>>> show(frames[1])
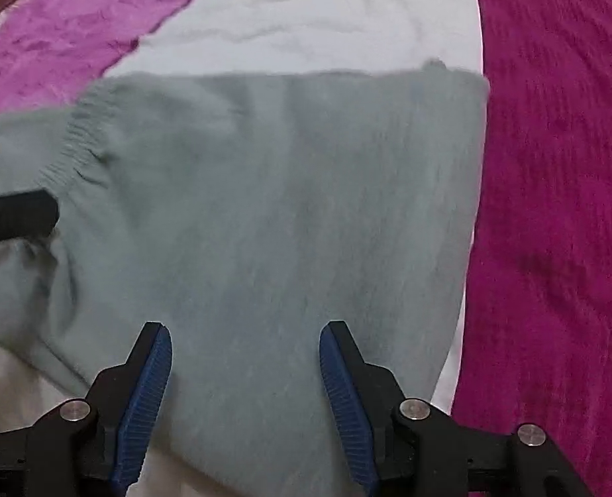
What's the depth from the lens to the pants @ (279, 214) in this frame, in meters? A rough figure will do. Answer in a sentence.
From the lens, the pants @ (279, 214) are about 0.17 m away.

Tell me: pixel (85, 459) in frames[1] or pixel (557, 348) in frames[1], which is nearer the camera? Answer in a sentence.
Measured from the camera, the closer of pixel (85, 459) in frames[1] and pixel (557, 348) in frames[1] is pixel (85, 459) in frames[1].

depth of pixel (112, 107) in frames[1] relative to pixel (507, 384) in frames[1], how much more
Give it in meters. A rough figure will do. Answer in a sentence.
The depth gap between pixel (507, 384) in frames[1] and the farther pixel (112, 107) in frames[1] is 0.05 m.

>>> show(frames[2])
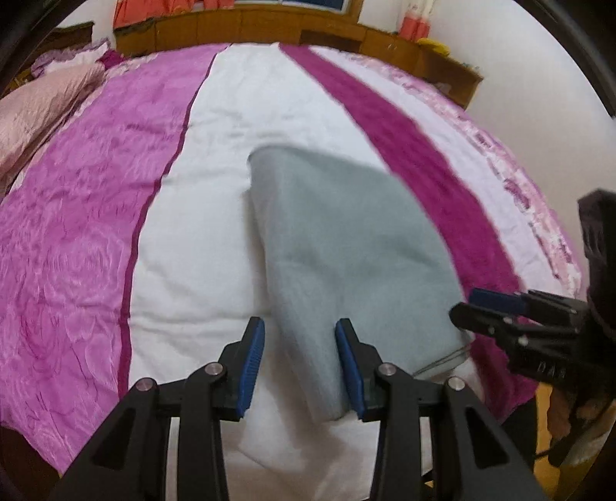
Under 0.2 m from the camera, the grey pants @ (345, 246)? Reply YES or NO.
YES

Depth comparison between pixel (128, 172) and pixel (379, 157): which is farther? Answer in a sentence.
Between pixel (379, 157) and pixel (128, 172), the one that lies farther from the camera is pixel (379, 157).

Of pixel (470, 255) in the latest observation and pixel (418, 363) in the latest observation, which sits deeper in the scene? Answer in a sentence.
Given pixel (470, 255) in the latest observation and pixel (418, 363) in the latest observation, the farther one from the lens is pixel (470, 255) in the latest observation.

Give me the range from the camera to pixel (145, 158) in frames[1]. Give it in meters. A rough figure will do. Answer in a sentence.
The estimated depth of pixel (145, 158) in frames[1] from the camera is 0.19 m.

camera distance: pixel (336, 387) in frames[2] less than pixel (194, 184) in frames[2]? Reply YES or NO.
YES

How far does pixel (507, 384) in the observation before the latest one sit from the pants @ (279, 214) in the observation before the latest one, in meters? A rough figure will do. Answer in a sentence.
A straight line from the pants @ (279, 214) in the observation before the latest one to pixel (507, 384) in the observation before the latest one would be 0.12 m long.

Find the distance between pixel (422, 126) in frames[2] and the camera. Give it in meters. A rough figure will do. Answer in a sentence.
Looking through the camera, pixel (422, 126) in frames[2] is about 0.41 m away.

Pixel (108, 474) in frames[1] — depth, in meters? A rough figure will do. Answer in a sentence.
From the lens, pixel (108, 474) in frames[1] is about 0.06 m away.

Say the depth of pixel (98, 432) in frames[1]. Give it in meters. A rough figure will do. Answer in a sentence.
The distance between the lens and pixel (98, 432) in frames[1] is 0.07 m.

